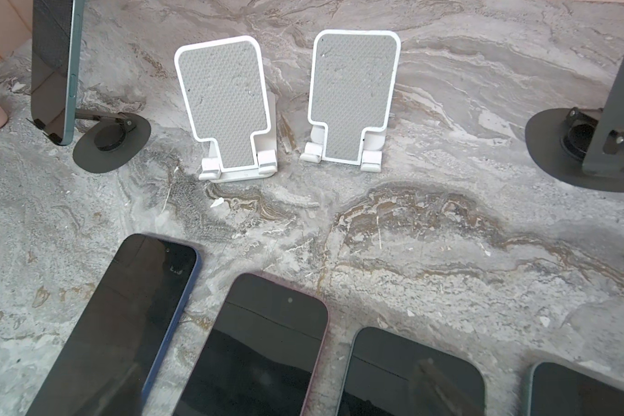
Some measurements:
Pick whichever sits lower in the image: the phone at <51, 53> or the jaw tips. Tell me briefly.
The jaw tips are lower in the image.
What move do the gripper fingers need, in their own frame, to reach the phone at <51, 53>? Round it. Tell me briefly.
You'd move 19 cm left, 8 cm up and 23 cm forward.
